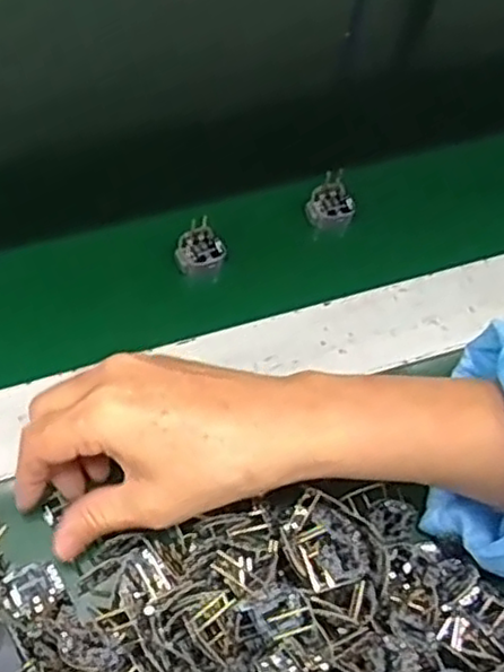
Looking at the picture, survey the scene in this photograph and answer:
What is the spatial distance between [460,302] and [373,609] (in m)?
0.193

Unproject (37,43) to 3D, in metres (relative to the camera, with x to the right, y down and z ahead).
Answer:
(-0.243, -0.323, 0.863)

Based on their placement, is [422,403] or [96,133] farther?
[96,133]

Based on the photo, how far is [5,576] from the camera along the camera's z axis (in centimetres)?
34.3

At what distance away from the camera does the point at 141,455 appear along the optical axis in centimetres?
30.6

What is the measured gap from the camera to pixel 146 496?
316mm

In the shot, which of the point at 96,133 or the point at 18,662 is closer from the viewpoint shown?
the point at 18,662

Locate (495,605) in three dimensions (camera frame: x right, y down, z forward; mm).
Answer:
(113, 128, 364)

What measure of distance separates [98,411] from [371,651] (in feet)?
0.527

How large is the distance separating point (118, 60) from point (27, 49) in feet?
0.339

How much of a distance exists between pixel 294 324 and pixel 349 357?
3.5cm

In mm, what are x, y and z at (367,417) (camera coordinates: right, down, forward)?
(47, 35, 322)

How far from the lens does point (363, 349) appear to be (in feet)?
1.427

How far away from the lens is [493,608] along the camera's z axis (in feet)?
1.195

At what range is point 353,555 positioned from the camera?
0.350 m

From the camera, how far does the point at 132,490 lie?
324 millimetres

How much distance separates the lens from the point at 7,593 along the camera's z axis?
0.338m

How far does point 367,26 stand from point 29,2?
406mm

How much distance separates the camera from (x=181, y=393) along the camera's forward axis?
313 mm

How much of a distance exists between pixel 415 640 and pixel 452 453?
8.4cm
